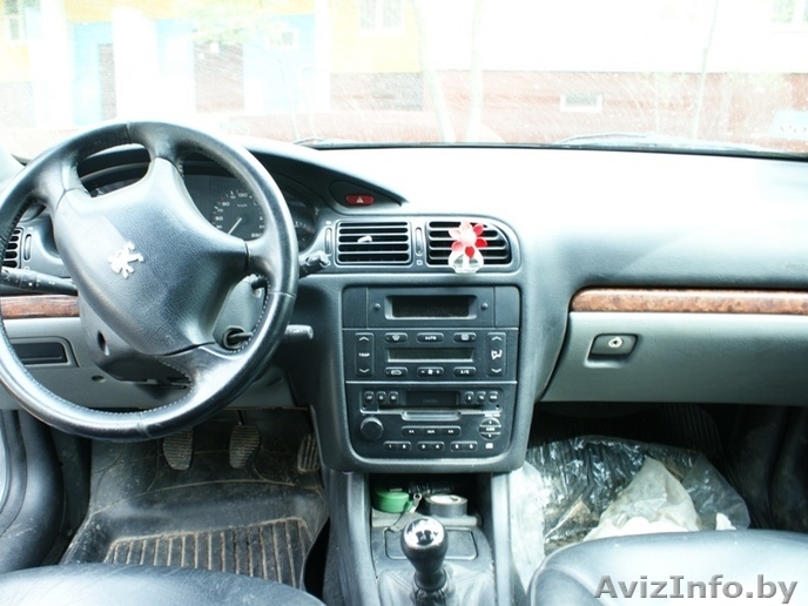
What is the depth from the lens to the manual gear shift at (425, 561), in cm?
72.0
